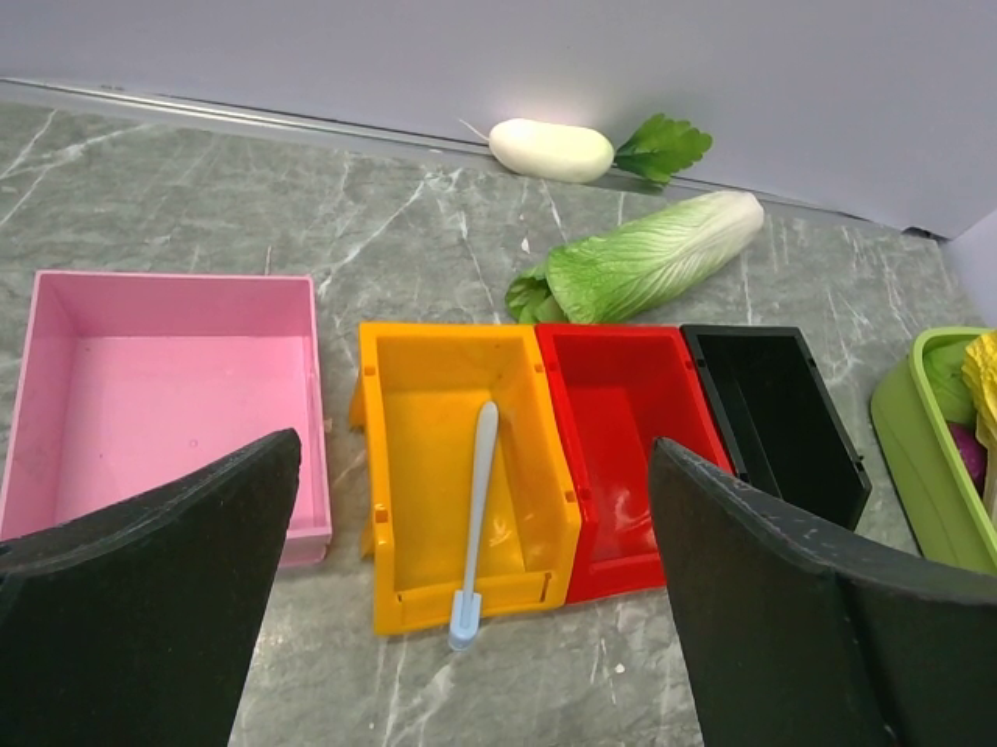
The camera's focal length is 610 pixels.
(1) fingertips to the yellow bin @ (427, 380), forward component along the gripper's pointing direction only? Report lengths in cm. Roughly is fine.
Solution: Approx. 20 cm.
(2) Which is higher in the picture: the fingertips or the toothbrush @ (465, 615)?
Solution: In the picture, the fingertips appear higher than the toothbrush @ (465, 615).
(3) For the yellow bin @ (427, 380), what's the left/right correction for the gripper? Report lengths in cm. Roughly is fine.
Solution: Close to 5 cm to the left.
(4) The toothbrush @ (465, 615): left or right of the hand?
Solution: Left, no doubt.
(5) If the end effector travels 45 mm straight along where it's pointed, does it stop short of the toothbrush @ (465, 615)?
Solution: No.
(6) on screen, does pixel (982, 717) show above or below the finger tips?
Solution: Pixel (982, 717) appears below the finger tips in the 2D image.
